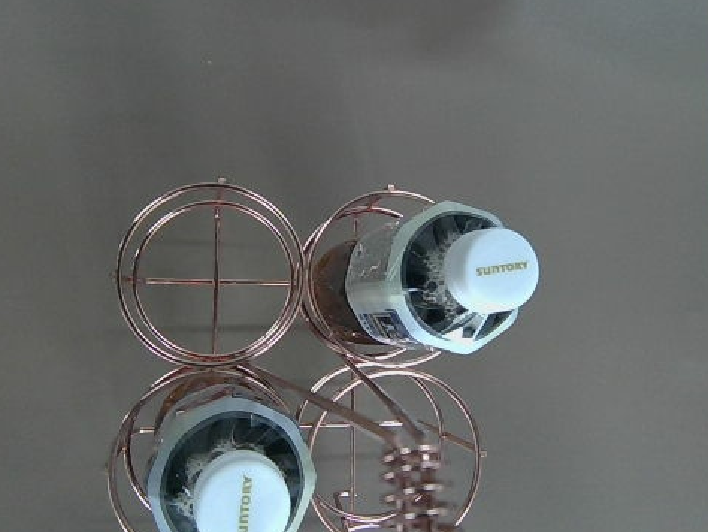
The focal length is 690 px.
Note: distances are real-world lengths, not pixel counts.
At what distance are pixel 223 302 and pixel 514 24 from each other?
11.85 inches

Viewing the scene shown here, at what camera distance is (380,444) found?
0.485m

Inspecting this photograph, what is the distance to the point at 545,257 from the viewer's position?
1.679 ft

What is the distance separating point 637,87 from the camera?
0.532 meters

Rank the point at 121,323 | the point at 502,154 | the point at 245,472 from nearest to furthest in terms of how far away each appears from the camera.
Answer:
the point at 245,472 → the point at 121,323 → the point at 502,154

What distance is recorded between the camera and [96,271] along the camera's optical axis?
46.5 cm

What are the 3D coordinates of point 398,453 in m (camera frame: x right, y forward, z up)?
(0.011, 0.175, -0.047)

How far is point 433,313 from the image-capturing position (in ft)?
0.955

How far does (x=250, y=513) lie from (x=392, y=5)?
0.383 meters

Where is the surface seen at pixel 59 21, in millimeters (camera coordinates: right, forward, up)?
(-202, 473, 167)

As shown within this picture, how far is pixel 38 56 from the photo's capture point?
46.9 cm

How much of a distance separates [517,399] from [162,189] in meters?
0.290

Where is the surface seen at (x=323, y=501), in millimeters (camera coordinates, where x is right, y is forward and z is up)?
(-20, 476, -158)

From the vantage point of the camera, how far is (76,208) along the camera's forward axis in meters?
0.466

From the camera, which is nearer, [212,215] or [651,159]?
[212,215]

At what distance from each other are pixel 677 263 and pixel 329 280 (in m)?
0.293

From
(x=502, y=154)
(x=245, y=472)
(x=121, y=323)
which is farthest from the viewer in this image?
(x=502, y=154)

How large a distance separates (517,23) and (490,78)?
0.050 metres

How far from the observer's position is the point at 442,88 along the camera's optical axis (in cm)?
50.9

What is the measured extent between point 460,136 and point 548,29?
114 mm

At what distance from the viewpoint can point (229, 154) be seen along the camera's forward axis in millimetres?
483

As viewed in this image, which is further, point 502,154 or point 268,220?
point 502,154

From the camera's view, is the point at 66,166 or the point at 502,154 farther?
the point at 502,154
